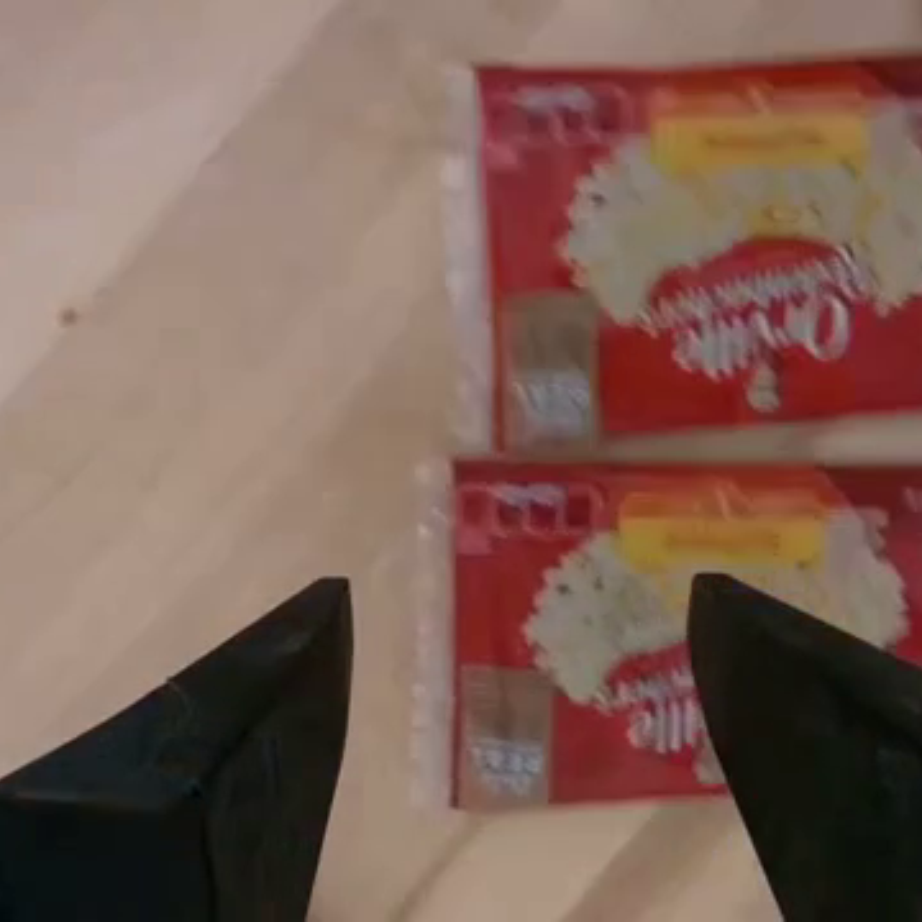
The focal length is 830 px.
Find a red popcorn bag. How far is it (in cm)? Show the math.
Location: (733, 239)
Endpoints: (731, 70), (746, 423)
Size in the image = √((746 - 731)² + (423 - 70)²) = 353 px
Real size ≈ 10.0 cm
Distance from the camera = focal length × real size / size in the image = 830 × 10.0 / 353 = 23.5 cm
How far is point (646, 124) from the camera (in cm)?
22.8
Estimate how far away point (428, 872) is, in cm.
25.9
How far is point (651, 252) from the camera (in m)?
0.234
